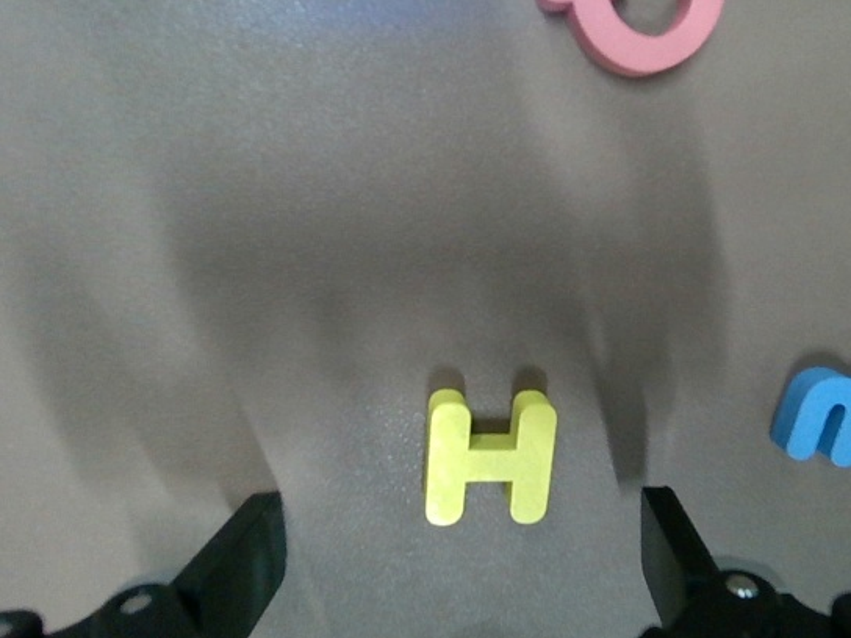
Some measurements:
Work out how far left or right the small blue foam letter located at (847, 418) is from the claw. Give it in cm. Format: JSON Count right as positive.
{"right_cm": 10}

